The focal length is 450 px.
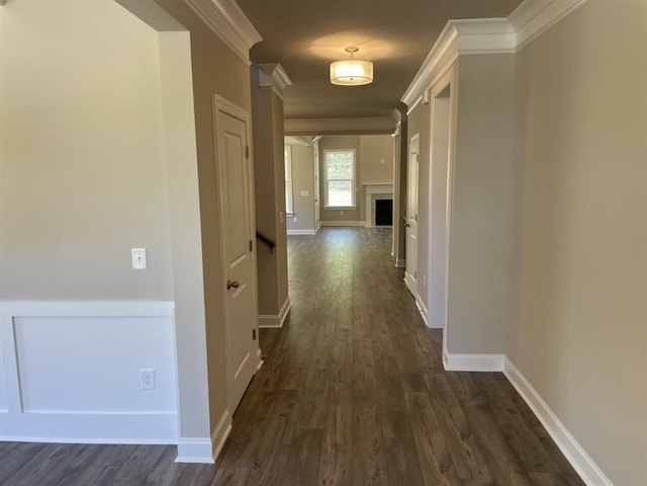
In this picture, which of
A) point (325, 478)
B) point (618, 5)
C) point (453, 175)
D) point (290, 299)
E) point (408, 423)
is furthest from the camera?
point (290, 299)

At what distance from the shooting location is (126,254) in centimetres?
244

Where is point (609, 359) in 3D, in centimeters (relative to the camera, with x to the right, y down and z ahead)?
(128, 52, 200)

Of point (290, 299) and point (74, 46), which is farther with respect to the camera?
point (290, 299)

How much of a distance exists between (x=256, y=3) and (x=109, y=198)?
144 cm

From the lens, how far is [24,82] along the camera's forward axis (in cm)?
235

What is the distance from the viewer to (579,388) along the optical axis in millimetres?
2289

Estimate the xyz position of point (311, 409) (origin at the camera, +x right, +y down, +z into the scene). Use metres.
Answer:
(-0.08, 1.11, 2.97)

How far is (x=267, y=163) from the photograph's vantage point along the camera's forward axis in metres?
4.35

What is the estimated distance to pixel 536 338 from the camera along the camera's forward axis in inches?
112

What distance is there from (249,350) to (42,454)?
1387mm

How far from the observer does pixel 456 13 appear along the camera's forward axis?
2904 millimetres

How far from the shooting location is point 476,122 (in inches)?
126

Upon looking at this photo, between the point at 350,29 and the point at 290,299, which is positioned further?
the point at 290,299

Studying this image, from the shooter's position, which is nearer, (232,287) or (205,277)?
(205,277)

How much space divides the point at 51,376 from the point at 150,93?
1.69 meters

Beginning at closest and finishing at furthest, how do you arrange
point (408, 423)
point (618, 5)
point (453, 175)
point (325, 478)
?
point (618, 5), point (325, 478), point (408, 423), point (453, 175)

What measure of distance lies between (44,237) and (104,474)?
51.0 inches

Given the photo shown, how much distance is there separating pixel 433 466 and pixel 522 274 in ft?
4.70

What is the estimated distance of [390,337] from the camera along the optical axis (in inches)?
168

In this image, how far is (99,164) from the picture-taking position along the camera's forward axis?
238cm

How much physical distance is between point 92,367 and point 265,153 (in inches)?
98.1

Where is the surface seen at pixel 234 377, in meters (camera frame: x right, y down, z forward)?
(-0.59, 0.88, 2.93)
